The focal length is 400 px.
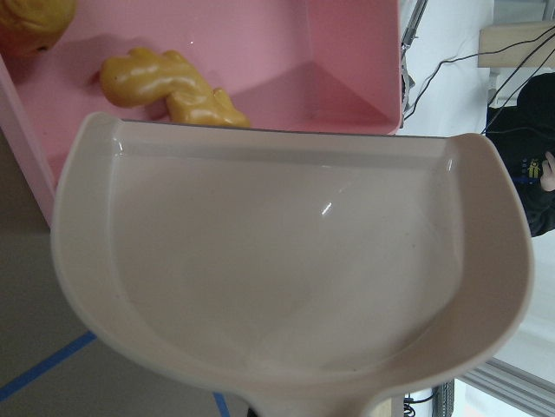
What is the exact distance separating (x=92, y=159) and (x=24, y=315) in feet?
0.479

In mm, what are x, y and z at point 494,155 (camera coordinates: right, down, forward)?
(129, -33, 240)

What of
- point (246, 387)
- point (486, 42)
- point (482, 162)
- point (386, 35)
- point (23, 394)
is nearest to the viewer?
point (246, 387)

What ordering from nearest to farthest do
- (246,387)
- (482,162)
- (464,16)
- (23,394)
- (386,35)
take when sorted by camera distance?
(246,387)
(482,162)
(23,394)
(386,35)
(464,16)

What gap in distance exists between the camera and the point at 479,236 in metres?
0.234

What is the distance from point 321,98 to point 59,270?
0.348 meters

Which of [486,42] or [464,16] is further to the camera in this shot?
[486,42]

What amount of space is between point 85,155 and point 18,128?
0.133 ft

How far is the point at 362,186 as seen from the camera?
0.247 m

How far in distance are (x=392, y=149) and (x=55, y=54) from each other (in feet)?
0.744

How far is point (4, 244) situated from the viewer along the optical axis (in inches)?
10.55

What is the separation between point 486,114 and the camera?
1.178 meters

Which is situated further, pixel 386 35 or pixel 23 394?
pixel 386 35

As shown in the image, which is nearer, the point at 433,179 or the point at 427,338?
the point at 427,338

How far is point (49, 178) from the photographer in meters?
0.188

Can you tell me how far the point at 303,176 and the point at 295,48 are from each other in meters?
0.229

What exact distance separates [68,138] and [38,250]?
8.2 centimetres

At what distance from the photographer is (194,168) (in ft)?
0.797

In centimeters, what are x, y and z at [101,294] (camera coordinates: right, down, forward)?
(-8.6, 4.0, 19.6)

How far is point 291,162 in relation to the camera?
0.245 m

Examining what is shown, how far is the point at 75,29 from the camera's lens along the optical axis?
26.9cm

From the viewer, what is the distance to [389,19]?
365mm

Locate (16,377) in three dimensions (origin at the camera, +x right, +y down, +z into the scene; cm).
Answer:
(-19.1, 12.2, 29.3)
